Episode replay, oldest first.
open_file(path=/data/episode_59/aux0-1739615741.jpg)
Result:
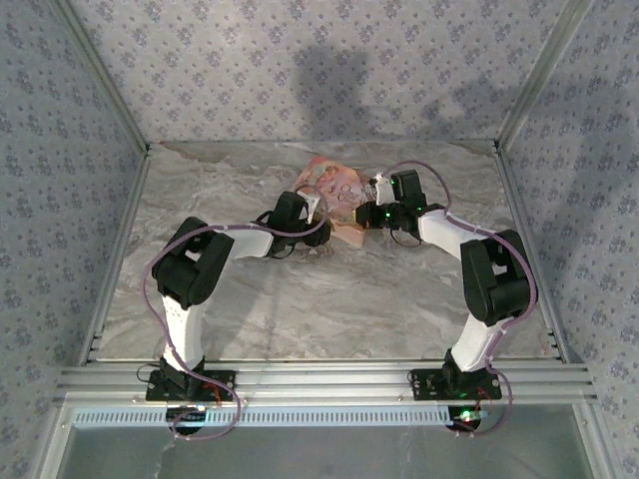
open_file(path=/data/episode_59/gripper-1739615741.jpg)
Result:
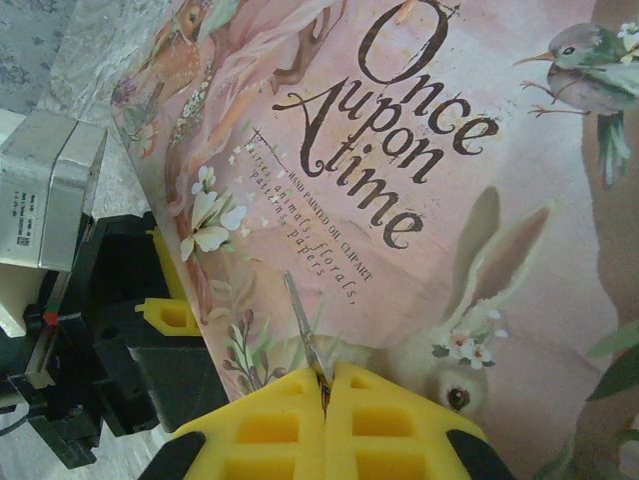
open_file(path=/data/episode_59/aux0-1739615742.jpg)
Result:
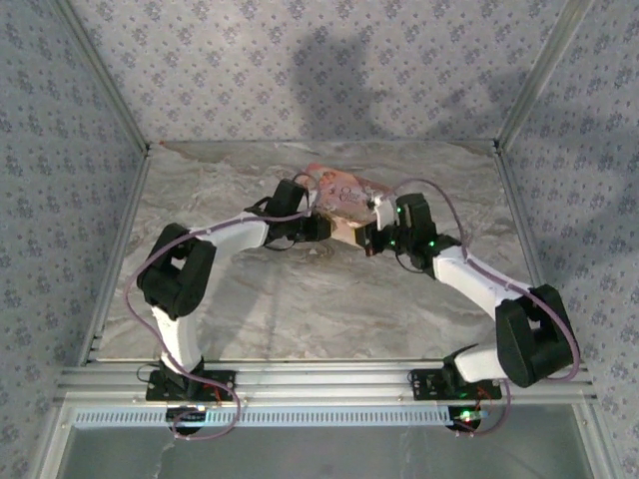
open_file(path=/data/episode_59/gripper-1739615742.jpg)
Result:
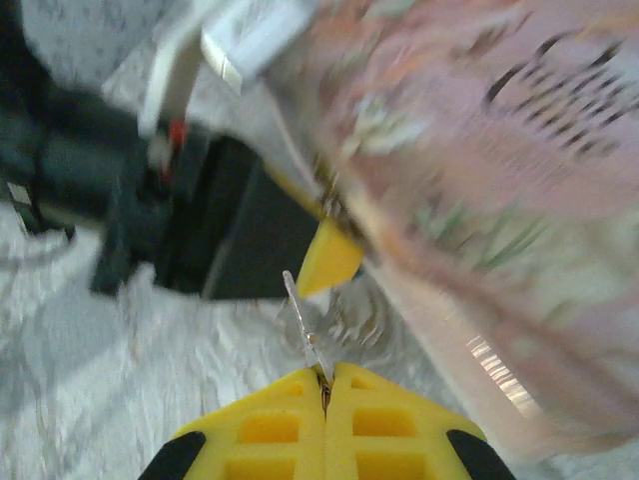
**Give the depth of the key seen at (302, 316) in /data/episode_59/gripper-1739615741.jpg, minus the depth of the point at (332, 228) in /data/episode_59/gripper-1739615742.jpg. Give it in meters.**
-0.054 m.

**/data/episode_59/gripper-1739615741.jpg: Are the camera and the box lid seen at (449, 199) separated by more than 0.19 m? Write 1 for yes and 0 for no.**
0

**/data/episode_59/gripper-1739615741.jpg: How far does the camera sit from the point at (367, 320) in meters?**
About 0.101 m.

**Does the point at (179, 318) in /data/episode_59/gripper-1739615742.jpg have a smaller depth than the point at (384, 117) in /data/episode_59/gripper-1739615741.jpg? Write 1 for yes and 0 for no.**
0

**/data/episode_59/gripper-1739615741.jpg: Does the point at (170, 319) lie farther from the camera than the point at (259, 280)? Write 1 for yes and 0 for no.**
1

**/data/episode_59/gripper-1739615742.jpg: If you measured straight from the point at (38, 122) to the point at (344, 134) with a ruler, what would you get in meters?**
About 0.111 m.

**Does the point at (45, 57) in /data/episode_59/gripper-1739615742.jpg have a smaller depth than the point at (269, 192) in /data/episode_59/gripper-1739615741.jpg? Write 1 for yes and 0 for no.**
0

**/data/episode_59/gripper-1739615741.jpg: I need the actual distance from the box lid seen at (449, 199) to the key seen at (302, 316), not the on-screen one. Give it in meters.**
About 0.050 m.

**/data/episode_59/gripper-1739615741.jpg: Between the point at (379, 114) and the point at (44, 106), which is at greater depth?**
The point at (44, 106).

